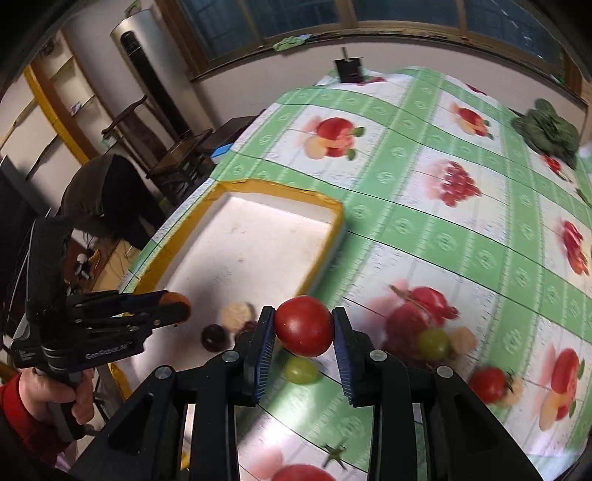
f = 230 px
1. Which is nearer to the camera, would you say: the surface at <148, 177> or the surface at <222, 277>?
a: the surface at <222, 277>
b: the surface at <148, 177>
a
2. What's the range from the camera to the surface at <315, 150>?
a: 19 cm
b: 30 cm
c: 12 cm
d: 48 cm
b
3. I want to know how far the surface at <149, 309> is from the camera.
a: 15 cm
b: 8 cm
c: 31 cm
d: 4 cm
a
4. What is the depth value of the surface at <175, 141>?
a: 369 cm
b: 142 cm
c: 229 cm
b
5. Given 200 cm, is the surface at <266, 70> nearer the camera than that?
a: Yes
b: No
a
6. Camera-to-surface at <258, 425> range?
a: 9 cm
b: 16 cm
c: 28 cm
b
